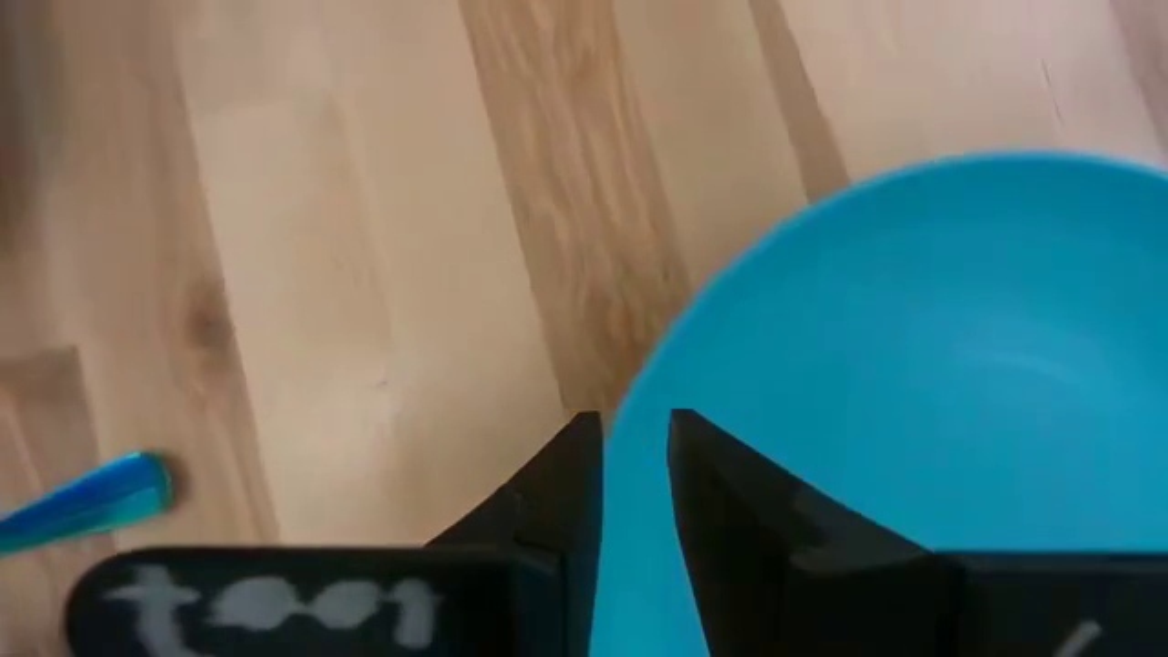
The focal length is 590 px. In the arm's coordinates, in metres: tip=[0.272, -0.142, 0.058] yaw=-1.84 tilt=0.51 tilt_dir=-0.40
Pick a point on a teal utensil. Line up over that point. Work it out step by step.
Teal utensil: pixel (119, 493)
Spot straight below the gripper: (605, 434)
Offset right in the image: about -0.136 m
Offset up in the image: about -0.017 m
Image right, in the arm's axes = (cos(yaw), sin(yaw)) = (cos(-1.84), sin(-1.84)) = (-0.266, -0.964)
Image up, in the arm's axes = (-sin(yaw), cos(yaw)) = (0.964, -0.266)
Move = offset right * image right + offset up * image up = -0.136 * (-0.266, -0.964) + (-0.017) * (0.964, -0.266) = (0.020, 0.136) m
New position = tip + move = (0.272, -0.142) + (0.020, 0.136) = (0.292, -0.006) m
Distance to move = sqrt(0.020^2 + 0.136^2) = 0.137 m
Lined up before moving (within 0.02 m)? 0.137 >= 0.02, so no
